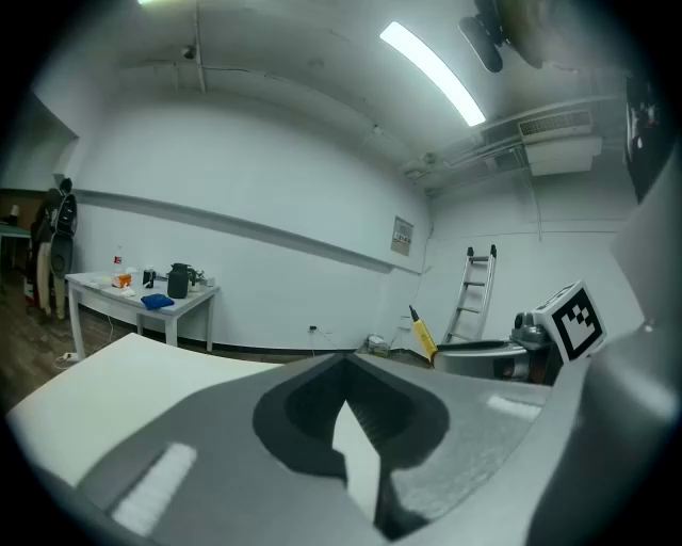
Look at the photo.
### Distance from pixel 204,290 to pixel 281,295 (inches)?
Around 31.2 inches.

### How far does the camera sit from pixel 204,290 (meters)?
Around 1.107 meters.

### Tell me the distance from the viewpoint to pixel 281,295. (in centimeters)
Looks like 172.2 centimeters.

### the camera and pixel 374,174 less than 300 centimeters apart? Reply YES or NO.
YES

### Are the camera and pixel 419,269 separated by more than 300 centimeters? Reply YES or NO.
NO

